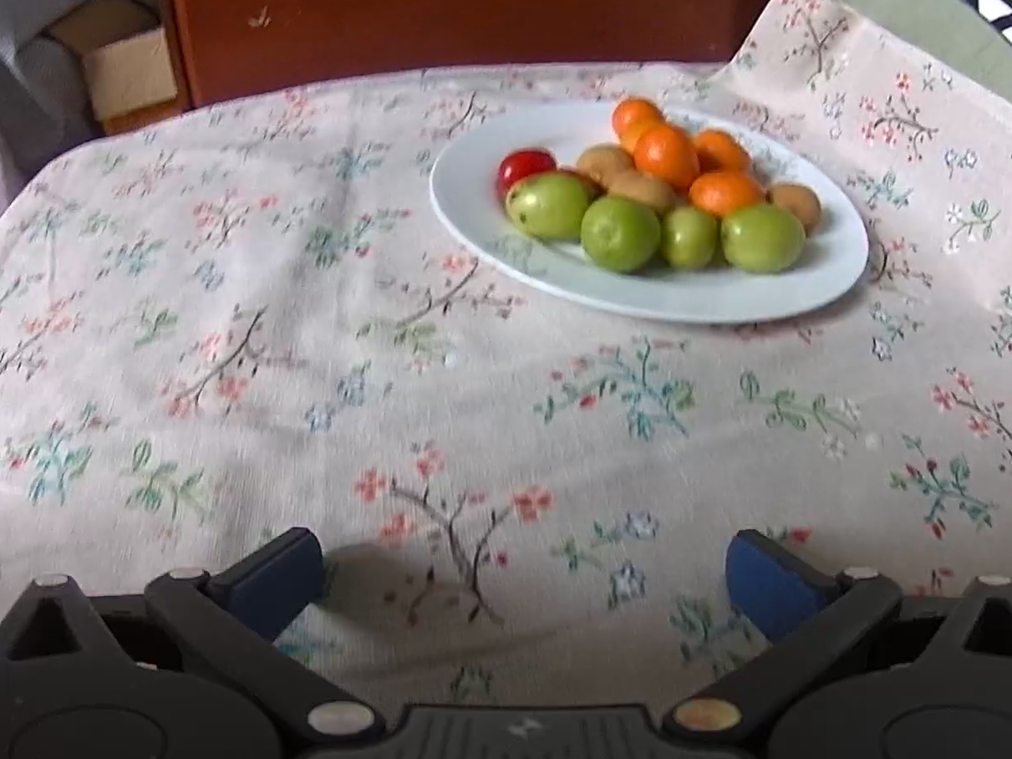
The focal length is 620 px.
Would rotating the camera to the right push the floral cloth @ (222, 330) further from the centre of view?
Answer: yes
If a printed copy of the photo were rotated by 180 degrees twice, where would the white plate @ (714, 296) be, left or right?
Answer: right
